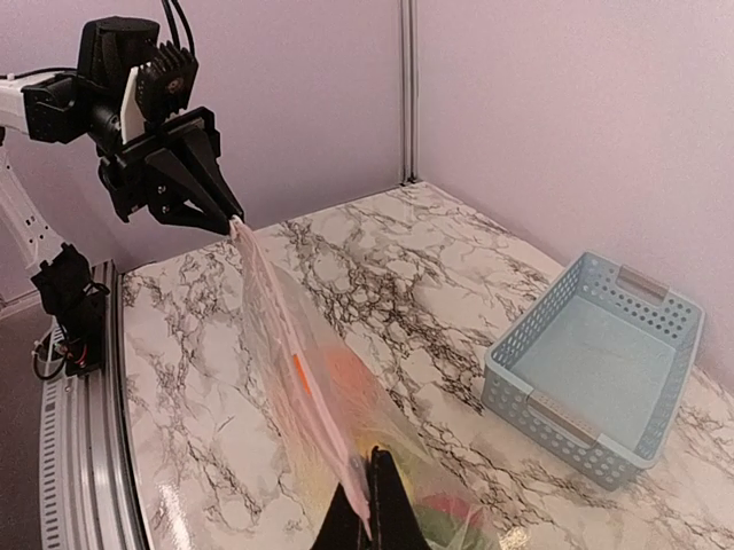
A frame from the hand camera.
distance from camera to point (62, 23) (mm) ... 451
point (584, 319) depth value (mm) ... 515
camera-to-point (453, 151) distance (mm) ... 822
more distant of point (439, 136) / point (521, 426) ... point (439, 136)
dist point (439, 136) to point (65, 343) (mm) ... 842
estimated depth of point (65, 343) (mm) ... 504
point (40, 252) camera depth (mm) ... 429
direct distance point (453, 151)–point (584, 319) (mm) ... 469
